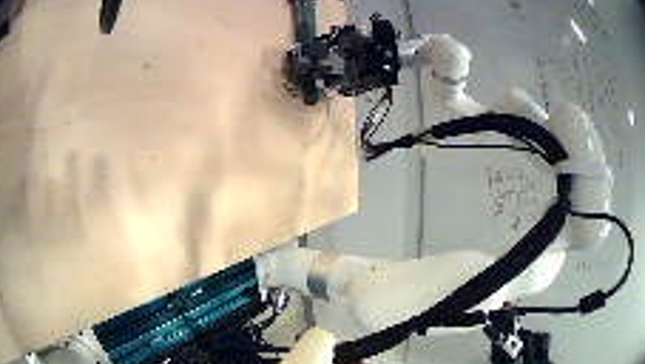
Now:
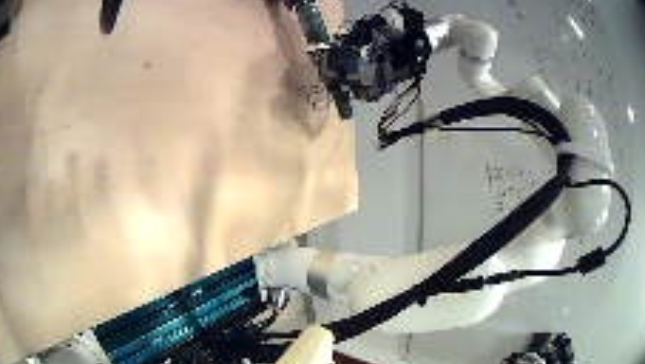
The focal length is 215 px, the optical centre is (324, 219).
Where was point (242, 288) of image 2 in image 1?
[243, 288]
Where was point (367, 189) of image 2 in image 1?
[367, 187]
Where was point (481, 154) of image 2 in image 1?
[480, 158]
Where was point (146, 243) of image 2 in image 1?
[146, 243]
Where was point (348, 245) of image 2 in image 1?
[348, 246]
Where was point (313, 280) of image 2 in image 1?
[313, 281]
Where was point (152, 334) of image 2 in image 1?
[150, 333]
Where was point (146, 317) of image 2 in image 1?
[145, 316]
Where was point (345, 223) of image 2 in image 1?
[345, 223]
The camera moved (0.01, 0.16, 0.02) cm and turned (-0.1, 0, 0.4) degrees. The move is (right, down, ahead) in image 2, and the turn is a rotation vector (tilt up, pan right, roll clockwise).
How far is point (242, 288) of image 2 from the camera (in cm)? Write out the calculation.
Same point in image 1: (243, 288)
Lens distortion: small
With the camera's turn undone = (243, 288) rotated by (0.1, 0, -0.4) degrees = (244, 288)
Shift in x = 244 - 242 = 2 px, too small to triangulate
Estimated depth ~ 42.3 cm
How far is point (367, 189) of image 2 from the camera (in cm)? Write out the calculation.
Same point in image 1: (367, 187)
Lens distortion: small
With the camera's turn undone = (367, 187) rotated by (0.1, 0, -0.4) degrees = (367, 186)
Shift in y = 186 - 189 = -3 px, too small to triangulate
Estimated depth ~ 125.9 cm
